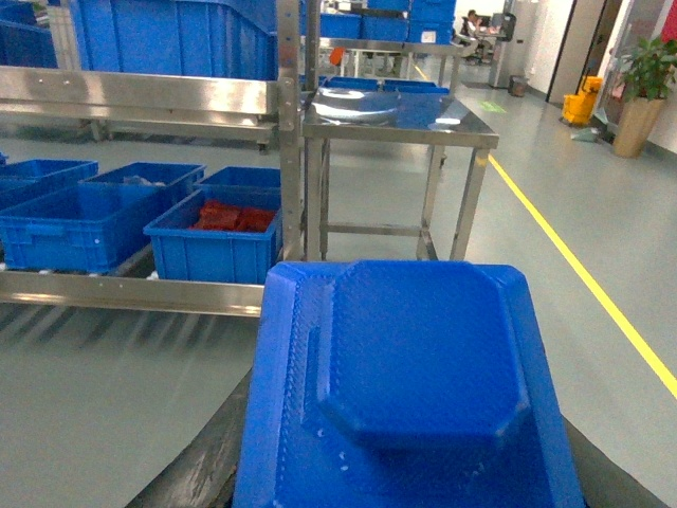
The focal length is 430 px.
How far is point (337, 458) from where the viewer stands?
62 mm

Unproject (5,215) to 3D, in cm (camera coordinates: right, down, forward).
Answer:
(-97.3, -14.0, 120.5)

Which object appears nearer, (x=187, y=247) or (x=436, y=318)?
(x=436, y=318)

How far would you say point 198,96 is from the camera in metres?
0.936

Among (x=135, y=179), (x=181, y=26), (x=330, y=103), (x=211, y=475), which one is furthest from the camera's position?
(x=135, y=179)

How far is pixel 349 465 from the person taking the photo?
0.204 feet

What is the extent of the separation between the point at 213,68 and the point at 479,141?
70.4 cm

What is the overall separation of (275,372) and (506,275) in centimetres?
4.1

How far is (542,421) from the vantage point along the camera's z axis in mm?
66

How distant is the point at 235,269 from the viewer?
1220 mm

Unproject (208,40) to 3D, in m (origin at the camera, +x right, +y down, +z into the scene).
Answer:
(-0.297, -0.474, 0.898)

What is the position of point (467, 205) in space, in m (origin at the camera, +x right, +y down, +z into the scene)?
(0.352, -0.177, 1.288)

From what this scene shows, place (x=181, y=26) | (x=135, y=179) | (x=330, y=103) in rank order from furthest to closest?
(x=135, y=179) > (x=330, y=103) > (x=181, y=26)

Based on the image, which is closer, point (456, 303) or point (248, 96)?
point (456, 303)

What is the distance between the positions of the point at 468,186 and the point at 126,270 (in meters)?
1.041

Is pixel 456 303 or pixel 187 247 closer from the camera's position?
pixel 456 303

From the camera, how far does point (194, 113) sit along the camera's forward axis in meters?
0.957

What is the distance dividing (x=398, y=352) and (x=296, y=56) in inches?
41.17

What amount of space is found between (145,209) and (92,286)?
365 mm

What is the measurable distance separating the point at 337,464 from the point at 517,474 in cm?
2.6

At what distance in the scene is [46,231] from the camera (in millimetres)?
1207

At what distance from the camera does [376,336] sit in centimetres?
6.4

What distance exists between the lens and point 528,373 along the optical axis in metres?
0.066
